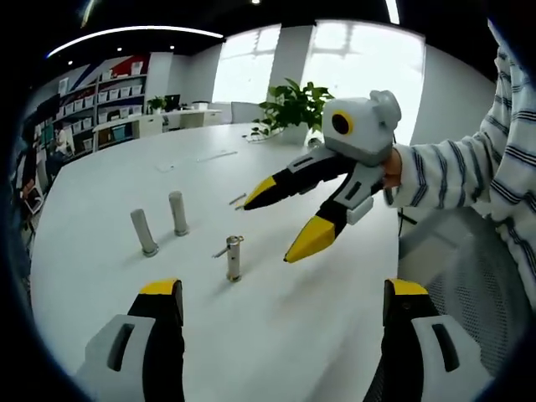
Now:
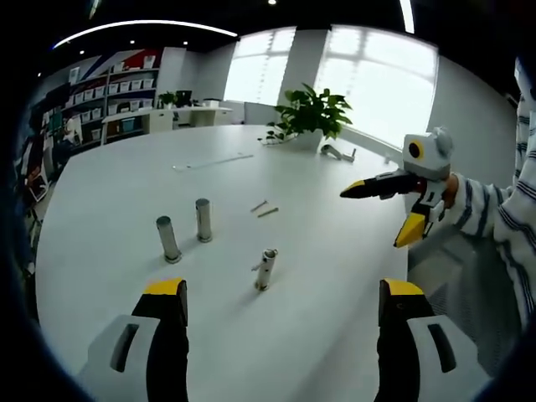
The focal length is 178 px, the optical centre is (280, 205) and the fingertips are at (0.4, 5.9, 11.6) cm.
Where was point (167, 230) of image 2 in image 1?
[142, 224]
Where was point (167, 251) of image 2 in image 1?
[143, 245]
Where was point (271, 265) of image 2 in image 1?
[238, 253]
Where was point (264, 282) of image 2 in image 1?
[235, 273]
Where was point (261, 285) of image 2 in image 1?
[233, 276]
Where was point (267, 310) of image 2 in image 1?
[241, 300]
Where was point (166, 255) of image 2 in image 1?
[143, 249]
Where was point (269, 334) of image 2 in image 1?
[241, 326]
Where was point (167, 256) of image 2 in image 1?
[145, 250]
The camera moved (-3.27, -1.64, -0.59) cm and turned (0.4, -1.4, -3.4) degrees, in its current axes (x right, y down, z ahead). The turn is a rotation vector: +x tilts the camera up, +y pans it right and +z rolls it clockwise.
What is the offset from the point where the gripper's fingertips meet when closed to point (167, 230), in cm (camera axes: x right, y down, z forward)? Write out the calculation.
In image 1: (142, 224)
Lens distortion: too large to triangulate
Depth ≈ 17.7 cm
Right of the camera ≈ -13.2 cm
Down from the camera ≈ 3.0 cm
From the fingertips = (right, down, depth) − fingertips = (-13.2, 3.0, 17.7) − (0.4, 5.9, 11.6) = (-13.6, -2.9, 6.1) cm
Would the fingertips close on that exact spot? no
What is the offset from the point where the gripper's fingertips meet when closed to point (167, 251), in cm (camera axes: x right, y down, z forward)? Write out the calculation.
In image 1: (143, 245)
Lens distortion: too large to triangulate
Depth ≈ 19.1 cm
Right of the camera ≈ -14.6 cm
Down from the camera ≈ 6.0 cm
From the fingertips = (right, down, depth) − fingertips = (-14.6, 6.0, 19.1) − (0.4, 5.9, 11.6) = (-15.0, 0.1, 7.5) cm
Would the fingertips close on that exact spot? no
